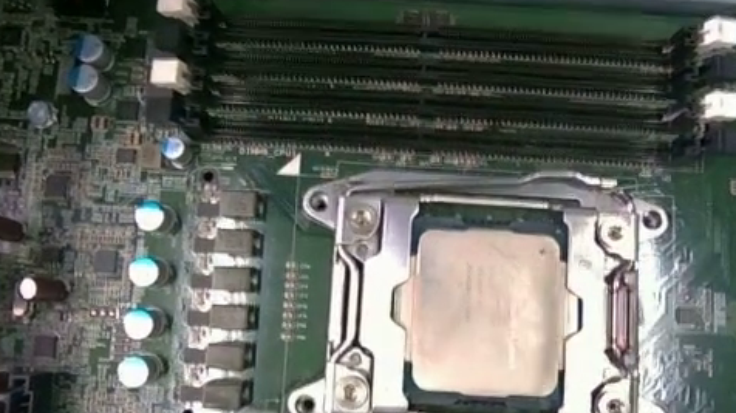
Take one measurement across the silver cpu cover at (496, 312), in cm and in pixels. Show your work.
Actual size ≈ 8.3 cm
Opposite edges: (329, 311), (637, 314)
Size in the image = √((637 - 329)² + (314 - 311)²) = 308 px
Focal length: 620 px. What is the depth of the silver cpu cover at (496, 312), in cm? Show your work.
Distance = focal length × actual size / size in the image = 620 × 8.3 / 308 = 16.7 cm
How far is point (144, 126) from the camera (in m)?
0.18
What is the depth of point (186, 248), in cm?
17.1
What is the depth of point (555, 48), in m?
0.18
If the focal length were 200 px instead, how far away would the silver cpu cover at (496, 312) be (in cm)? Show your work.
Distance = focal length × actual size / size in the image = 200 × 8.3 / 308 = 5.4 cm
